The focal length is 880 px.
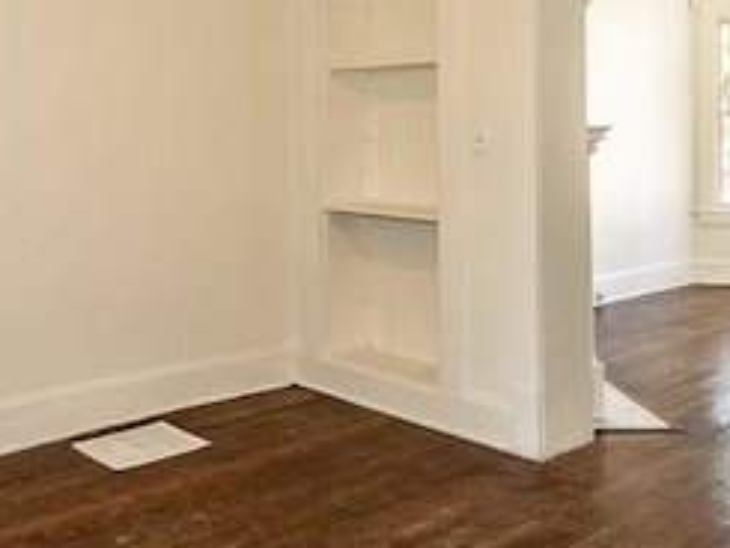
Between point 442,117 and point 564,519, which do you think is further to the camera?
point 442,117

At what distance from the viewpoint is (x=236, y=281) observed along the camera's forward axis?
424 cm

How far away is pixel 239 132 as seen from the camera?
4.15 meters

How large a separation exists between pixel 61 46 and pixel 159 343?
4.51ft

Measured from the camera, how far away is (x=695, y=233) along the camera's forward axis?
7.32 meters

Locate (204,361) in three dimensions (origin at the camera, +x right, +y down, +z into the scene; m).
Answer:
(-0.75, 0.38, 4.17)

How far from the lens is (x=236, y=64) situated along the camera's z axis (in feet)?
13.4

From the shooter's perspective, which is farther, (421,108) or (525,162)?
(421,108)

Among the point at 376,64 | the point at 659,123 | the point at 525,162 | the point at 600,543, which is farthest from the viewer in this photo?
the point at 659,123

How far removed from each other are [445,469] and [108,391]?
1.46 meters

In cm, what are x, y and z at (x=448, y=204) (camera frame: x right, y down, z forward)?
(34, -31, 369)

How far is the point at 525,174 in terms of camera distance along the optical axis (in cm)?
339

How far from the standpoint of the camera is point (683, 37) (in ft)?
23.1

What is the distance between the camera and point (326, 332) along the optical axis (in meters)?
4.39

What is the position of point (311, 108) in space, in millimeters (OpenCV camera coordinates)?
(-267, -829, 4279)

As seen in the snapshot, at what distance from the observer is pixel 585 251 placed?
3.59 m

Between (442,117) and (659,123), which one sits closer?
(442,117)

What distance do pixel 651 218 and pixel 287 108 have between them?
3.69 metres

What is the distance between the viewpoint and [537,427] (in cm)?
350

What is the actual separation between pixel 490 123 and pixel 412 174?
2.93ft

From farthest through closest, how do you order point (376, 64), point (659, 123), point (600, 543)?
1. point (659, 123)
2. point (376, 64)
3. point (600, 543)

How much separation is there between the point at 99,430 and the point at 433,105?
82.6 inches

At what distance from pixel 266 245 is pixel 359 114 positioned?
2.64 feet
